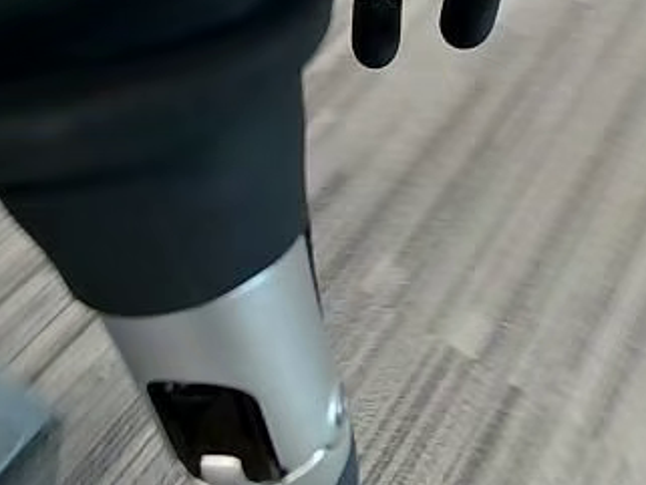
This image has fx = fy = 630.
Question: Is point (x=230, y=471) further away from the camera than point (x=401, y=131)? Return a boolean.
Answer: false

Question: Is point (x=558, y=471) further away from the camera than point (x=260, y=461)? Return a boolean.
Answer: true

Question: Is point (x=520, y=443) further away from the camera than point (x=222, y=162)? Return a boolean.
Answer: true

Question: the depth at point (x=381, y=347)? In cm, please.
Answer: about 71.2 cm

